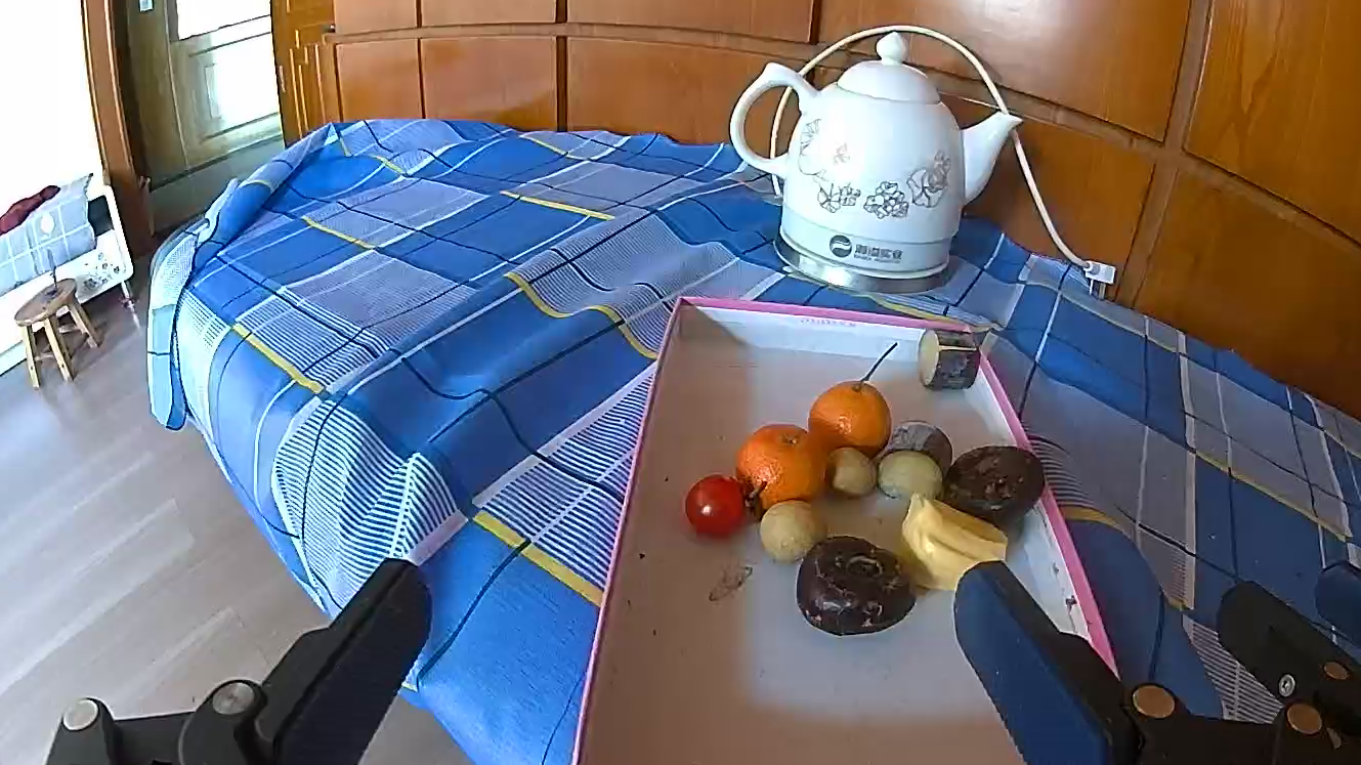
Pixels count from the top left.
If the red tomato at (715, 505) and the yellow ridged fruit at (948, 539) traded places in a tray, with the yellow ridged fruit at (948, 539) moving to where the red tomato at (715, 505) is, which way in the image would the yellow ridged fruit at (948, 539) move, left or right? left
Would it be a mistake to say the white flowered kettle is farther from the camera than the red tomato at (715, 505)? no
Which would a tape measure from the camera show a bigger reading for, the white flowered kettle or the yellow ridged fruit at (948, 539)? the white flowered kettle
Suppose I rotate this shot 90° counterclockwise to make it portrait. Will the red tomato at (715, 505) sit higher or lower in the frame than the yellow ridged fruit at (948, 539)? lower
